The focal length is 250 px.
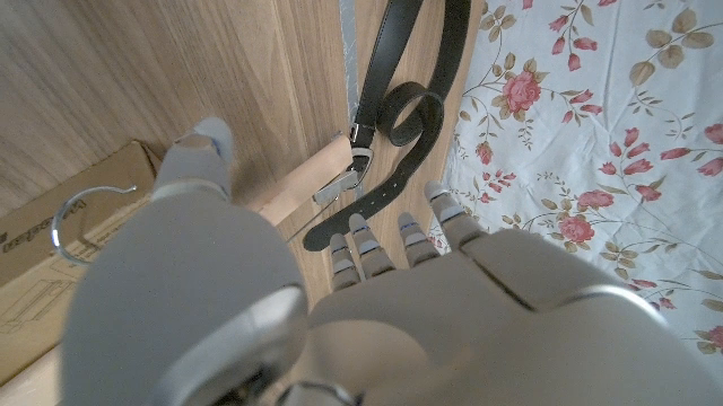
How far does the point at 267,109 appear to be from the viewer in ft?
0.806

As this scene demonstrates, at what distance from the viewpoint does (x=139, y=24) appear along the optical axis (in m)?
0.164

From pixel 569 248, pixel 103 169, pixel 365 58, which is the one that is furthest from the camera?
pixel 569 248

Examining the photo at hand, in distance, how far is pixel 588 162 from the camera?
0.392 metres

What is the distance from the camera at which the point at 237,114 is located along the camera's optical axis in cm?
23.0

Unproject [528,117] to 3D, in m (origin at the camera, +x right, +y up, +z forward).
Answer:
(0.292, 0.142, 0.426)

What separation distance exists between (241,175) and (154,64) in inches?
4.20

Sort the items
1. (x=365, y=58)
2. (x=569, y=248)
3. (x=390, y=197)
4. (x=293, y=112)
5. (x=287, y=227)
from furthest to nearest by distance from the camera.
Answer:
(x=569, y=248) > (x=390, y=197) > (x=287, y=227) > (x=365, y=58) > (x=293, y=112)

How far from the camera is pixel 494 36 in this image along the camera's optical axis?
0.407m

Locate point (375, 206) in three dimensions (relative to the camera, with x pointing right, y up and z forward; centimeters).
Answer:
(3.3, 0.3, 42.2)

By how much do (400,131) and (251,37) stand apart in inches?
8.66

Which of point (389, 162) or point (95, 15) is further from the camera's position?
point (389, 162)

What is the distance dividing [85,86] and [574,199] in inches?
24.14

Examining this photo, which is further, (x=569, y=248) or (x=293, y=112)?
(x=569, y=248)

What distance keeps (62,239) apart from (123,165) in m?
0.056

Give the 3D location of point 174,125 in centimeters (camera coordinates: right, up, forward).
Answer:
(-14.7, 6.2, 20.4)

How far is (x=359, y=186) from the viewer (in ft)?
1.338

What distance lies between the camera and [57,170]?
17.3cm

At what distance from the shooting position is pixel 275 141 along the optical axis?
268mm

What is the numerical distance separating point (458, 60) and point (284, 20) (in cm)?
25.5

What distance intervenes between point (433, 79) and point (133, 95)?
1.189 feet

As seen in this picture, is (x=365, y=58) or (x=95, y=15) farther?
(x=365, y=58)

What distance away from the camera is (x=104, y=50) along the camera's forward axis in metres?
0.160
